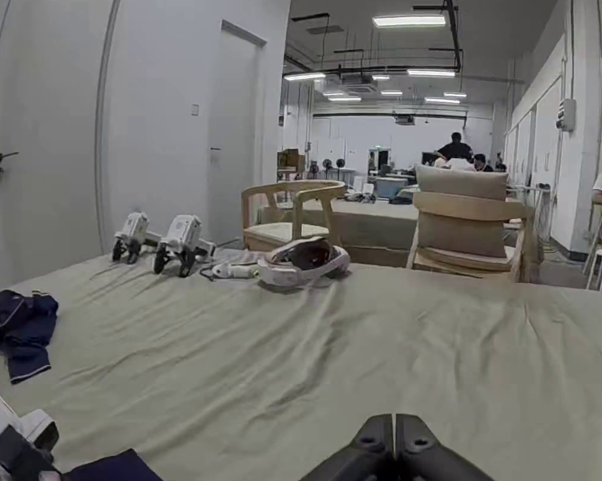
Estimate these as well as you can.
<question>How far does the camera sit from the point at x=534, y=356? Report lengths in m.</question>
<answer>0.499 metres</answer>
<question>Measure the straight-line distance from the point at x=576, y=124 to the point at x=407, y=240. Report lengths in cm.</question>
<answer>269.8 centimetres</answer>
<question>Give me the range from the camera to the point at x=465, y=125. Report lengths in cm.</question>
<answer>679.8 centimetres</answer>
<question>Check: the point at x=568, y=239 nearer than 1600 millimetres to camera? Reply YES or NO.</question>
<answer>NO</answer>
